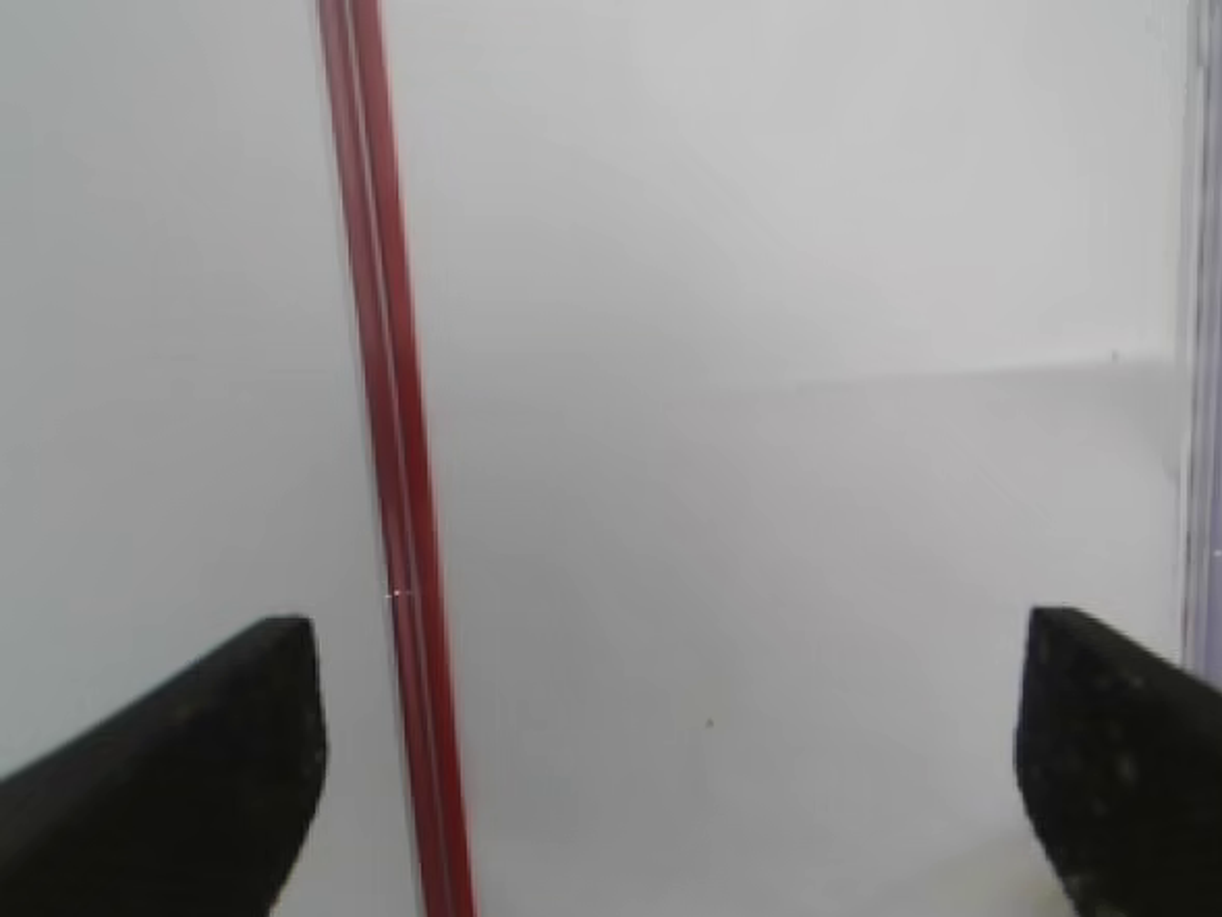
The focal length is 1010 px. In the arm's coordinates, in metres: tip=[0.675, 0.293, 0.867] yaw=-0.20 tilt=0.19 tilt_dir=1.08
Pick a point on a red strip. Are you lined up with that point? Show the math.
Red strip: pixel (430, 752)
Spot straight below the gripper: (643, 503)
Error right in the picture: about -0.045 m
Error up in the picture: about -0.053 m
Picture right, in the arm's axes = (cos(yaw), sin(yaw)) = (cos(-0.20), sin(-0.20)) = (0.980, -0.199)
Picture up, in the arm's axes = (-sin(yaw), cos(yaw)) = (0.199, 0.980)
Move = error right * picture right + error up * picture up = -0.045 * (0.980, -0.199) + (-0.053) * (0.199, 0.980) = (-0.055, -0.043) m
New position = tip + move = (0.675, 0.293) + (-0.055, -0.043) = (0.620, 0.250) m
Distance to move = sqrt((-0.055)^2 + (-0.043)^2) = 0.070 m
Lined up (within 0.02 m)? 0.070 >= 0.02, so no
